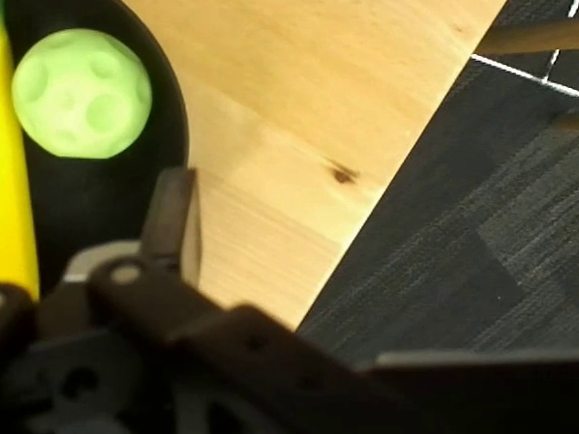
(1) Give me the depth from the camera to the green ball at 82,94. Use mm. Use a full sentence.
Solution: Along the camera's viewing axis, the green ball at 82,94 is 329 millimeters out.
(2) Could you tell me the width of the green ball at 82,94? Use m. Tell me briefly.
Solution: The green ball at 82,94 is roughly 0.064 meters across.
